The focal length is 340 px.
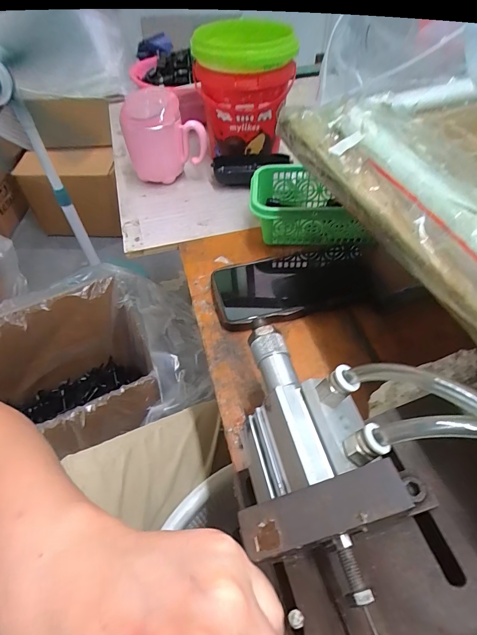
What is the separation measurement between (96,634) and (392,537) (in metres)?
0.148

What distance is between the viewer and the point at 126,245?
1.368 ft

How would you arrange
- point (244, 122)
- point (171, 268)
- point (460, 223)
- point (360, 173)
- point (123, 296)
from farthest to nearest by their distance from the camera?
point (171, 268), point (123, 296), point (244, 122), point (360, 173), point (460, 223)

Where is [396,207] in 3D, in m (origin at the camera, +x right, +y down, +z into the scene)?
(0.095, -0.067, 0.207)

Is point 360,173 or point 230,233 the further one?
point 230,233

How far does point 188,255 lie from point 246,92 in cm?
22.1

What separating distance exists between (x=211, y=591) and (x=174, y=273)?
128.7cm

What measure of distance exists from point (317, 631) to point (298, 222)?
0.329 meters

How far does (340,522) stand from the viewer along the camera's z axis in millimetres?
137

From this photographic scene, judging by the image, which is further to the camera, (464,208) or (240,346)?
(240,346)

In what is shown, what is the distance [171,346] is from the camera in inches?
21.46

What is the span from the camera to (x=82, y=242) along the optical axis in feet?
3.891

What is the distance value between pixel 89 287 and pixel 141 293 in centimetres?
12.2

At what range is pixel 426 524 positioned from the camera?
0.181 m

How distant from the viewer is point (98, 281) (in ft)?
2.442

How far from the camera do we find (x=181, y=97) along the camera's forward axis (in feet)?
1.719

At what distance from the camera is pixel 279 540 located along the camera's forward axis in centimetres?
14.0

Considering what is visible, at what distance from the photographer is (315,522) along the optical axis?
0.140 metres

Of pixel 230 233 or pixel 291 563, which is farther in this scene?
pixel 230 233

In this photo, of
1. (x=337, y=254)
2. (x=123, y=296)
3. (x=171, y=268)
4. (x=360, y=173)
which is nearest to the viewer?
(x=360, y=173)

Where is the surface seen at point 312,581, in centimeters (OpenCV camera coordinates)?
(4.0, 14.3, 18.5)

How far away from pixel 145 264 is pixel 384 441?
1.244 m

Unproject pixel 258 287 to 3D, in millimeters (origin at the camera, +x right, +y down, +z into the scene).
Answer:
(25, -38, 436)
